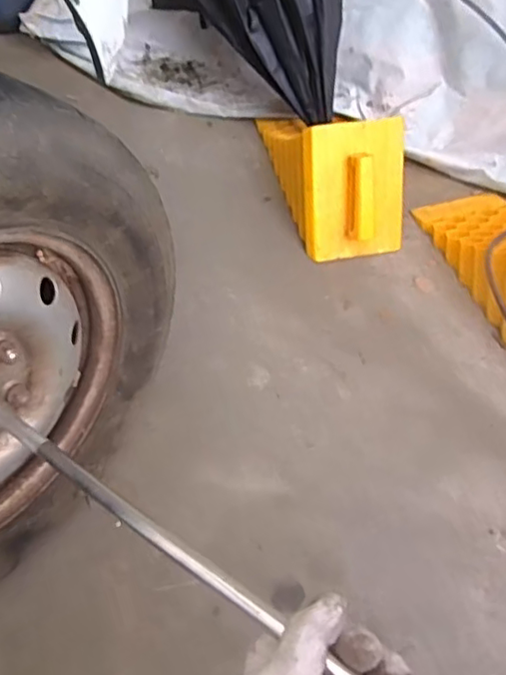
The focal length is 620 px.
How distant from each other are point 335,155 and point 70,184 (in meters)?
0.686

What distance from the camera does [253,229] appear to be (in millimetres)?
1238

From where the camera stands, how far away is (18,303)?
594 mm

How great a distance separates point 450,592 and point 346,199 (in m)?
0.675

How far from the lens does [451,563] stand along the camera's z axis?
0.878m

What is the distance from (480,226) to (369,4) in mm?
580

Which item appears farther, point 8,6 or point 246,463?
point 8,6

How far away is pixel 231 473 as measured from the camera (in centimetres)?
91.3

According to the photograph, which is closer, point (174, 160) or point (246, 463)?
point (246, 463)

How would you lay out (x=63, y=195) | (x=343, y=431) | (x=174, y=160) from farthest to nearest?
(x=174, y=160), (x=343, y=431), (x=63, y=195)

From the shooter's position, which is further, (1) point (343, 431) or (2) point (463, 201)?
(2) point (463, 201)

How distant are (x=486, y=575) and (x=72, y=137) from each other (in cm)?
77.0

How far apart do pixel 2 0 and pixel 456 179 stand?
1.145 metres

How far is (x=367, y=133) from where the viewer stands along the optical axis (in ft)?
3.697

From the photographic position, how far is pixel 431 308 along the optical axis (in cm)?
114.7

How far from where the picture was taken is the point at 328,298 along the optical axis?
1154 mm

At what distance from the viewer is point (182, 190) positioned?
129.1 centimetres

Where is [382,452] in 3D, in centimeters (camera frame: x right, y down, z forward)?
(19.5, 17.5, 96.4)

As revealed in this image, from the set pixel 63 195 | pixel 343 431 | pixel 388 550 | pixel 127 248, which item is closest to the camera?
pixel 63 195

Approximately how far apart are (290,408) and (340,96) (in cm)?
83.2

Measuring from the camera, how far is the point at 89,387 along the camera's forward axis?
77.4cm

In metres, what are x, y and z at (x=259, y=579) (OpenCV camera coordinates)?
(0.007, 0.325, 0.839)

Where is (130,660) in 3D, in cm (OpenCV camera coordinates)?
(-15.8, 40.8, 77.8)
